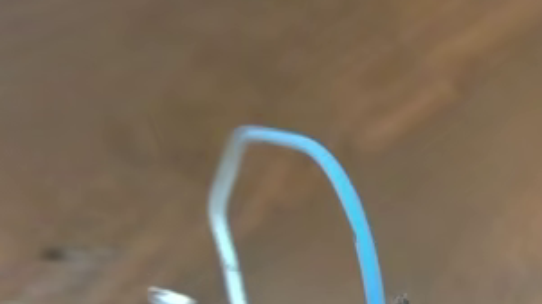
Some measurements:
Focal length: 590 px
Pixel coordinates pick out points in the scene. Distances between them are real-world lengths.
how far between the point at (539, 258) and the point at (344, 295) About 16.1 centimetres apart.
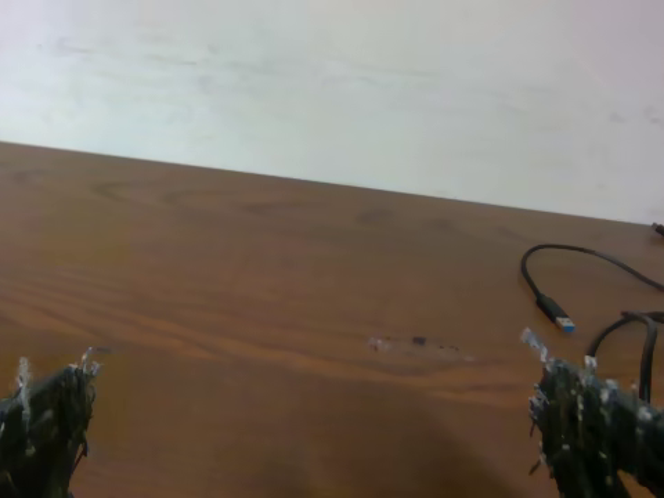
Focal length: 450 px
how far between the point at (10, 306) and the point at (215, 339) About 17.3 centimetres apart.
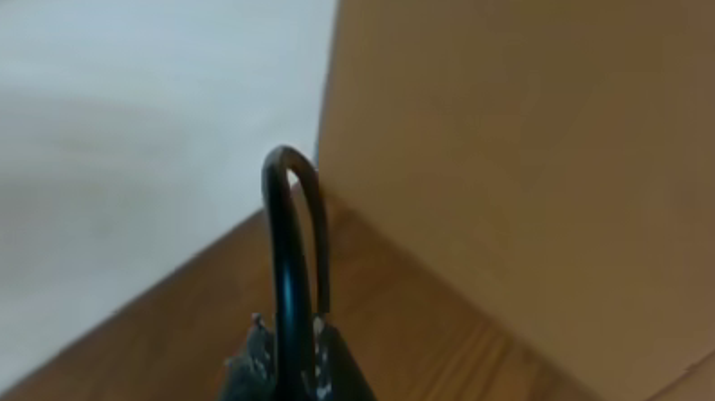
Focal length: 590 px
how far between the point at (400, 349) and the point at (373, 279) About 8.4 centimetres apart.
